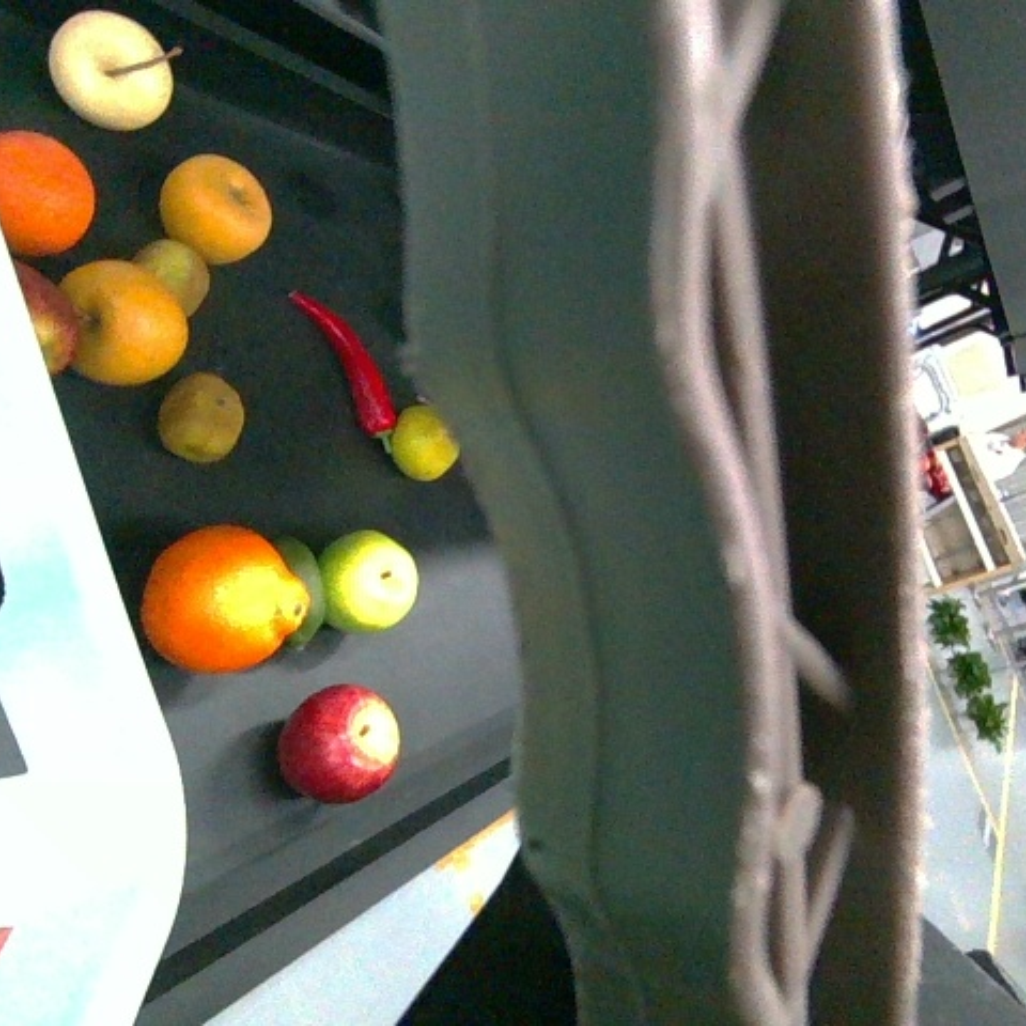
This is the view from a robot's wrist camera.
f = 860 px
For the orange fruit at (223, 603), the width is 9.1 cm.
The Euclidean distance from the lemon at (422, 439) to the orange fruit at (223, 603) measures 30.1 cm.
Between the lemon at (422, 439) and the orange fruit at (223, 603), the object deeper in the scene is the lemon.
